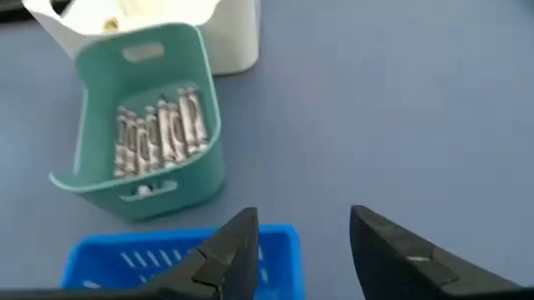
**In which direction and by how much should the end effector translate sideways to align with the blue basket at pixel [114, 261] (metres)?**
0.094 m left or so.

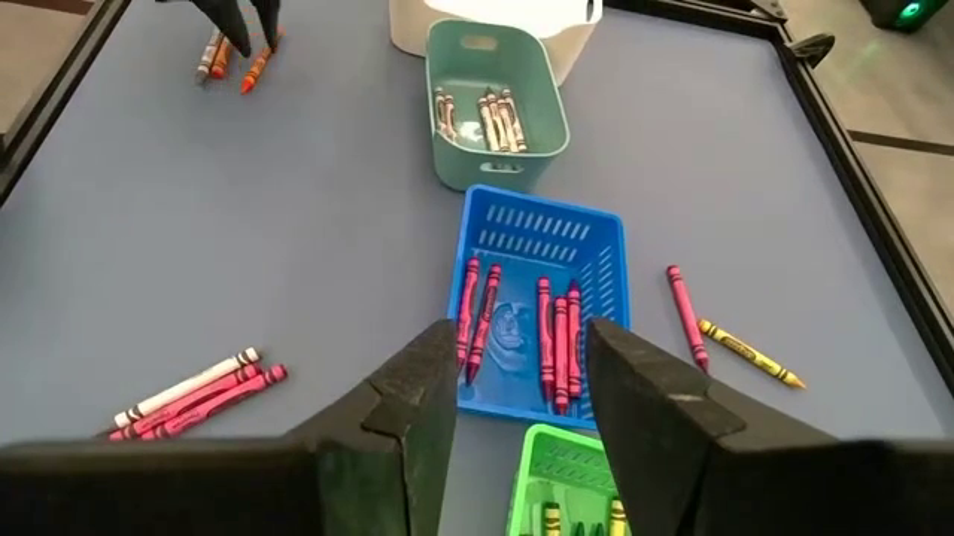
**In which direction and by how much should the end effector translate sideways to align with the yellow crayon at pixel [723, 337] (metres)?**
0.181 m right or so.

